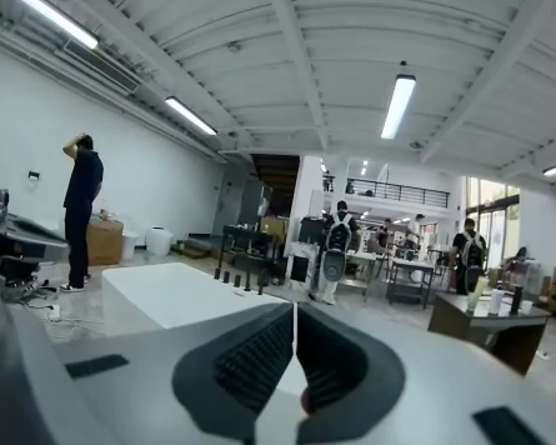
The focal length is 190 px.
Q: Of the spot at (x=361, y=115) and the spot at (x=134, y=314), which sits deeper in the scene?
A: The spot at (x=361, y=115).
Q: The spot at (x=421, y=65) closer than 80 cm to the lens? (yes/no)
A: No.
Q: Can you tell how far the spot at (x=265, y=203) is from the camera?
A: 446 cm.
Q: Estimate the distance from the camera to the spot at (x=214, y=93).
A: 255 cm.
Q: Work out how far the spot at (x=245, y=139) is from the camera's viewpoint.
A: 386 cm.
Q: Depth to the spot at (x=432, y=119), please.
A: 190 cm.
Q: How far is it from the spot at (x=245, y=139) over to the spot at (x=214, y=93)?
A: 136 cm.
